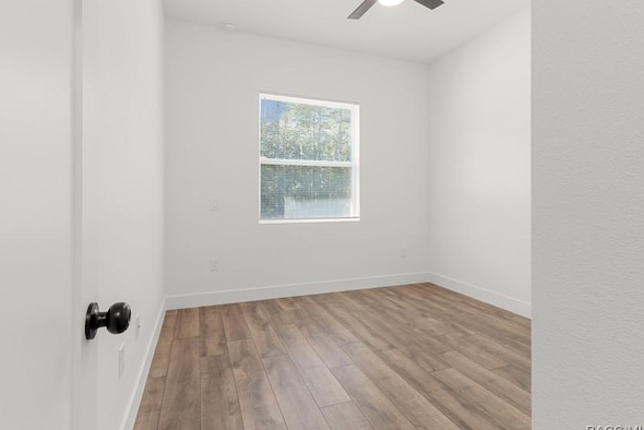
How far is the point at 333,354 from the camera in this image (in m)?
2.18

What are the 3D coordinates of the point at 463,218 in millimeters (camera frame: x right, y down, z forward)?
(1599, 43, 3662)

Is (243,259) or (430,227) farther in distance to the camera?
(430,227)

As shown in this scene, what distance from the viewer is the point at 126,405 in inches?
54.8

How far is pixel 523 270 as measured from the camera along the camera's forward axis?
2.98 m

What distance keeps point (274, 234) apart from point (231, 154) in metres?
0.94

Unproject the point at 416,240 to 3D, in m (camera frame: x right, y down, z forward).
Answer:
(1.20, 0.33, 4.12)

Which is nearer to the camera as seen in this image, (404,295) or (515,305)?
(515,305)

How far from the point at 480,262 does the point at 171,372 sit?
3.02m

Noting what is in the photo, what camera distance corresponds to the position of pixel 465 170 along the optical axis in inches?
142

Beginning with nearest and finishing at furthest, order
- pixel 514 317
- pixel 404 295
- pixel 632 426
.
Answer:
1. pixel 632 426
2. pixel 514 317
3. pixel 404 295

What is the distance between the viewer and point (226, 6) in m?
2.87

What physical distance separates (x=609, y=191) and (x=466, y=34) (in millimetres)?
3460

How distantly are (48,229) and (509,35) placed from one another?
3863 mm

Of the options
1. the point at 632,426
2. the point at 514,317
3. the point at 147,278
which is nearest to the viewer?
the point at 632,426

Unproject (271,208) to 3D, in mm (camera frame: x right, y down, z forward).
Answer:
(-561, -66, 3537)

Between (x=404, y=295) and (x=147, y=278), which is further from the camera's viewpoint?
(x=404, y=295)

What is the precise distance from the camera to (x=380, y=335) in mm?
2486

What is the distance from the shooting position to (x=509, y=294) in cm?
311

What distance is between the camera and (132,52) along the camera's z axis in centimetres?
154

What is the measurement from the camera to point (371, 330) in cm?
259

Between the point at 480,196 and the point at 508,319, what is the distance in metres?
1.24

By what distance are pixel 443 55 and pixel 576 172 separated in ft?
12.4
